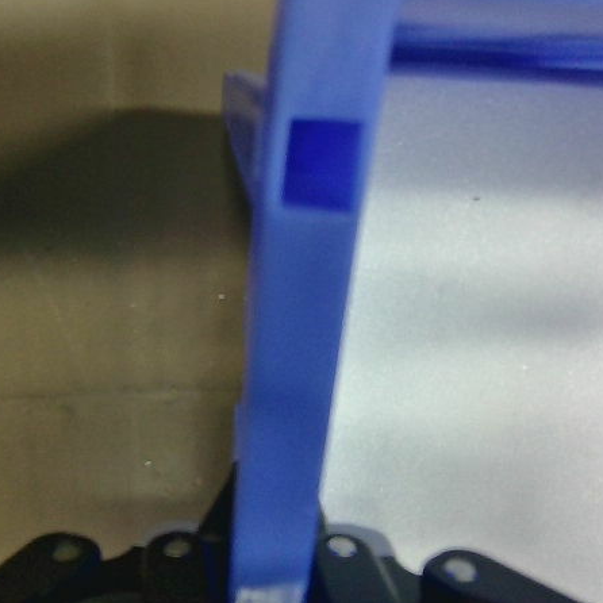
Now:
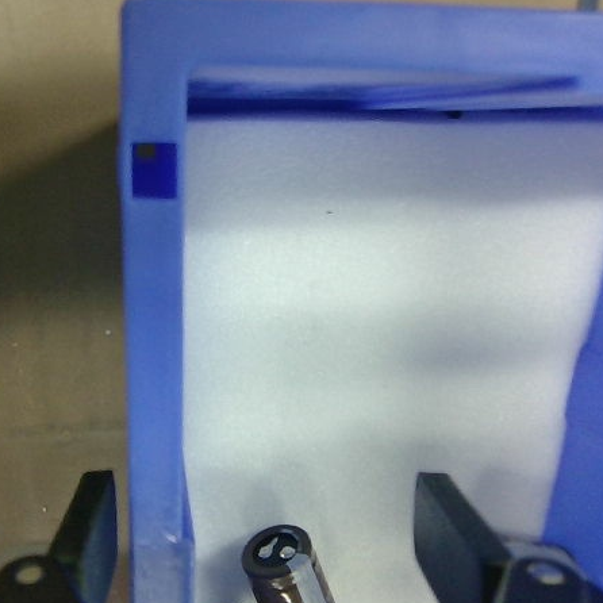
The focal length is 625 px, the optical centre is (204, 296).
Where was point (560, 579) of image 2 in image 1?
on the gripper
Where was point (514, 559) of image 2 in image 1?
on the gripper
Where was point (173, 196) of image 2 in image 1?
moved
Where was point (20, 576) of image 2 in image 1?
on the gripper
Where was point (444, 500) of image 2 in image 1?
on the gripper
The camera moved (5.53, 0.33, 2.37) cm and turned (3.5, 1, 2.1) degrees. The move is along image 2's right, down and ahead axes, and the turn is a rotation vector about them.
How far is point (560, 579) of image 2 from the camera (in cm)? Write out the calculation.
Same point in image 1: it moves with the camera, so can't triangulate
Depth by eye ≈ 9.9 cm
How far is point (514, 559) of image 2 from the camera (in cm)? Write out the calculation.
Same point in image 1: it moves with the camera, so can't triangulate
Depth by eye ≈ 10.9 cm
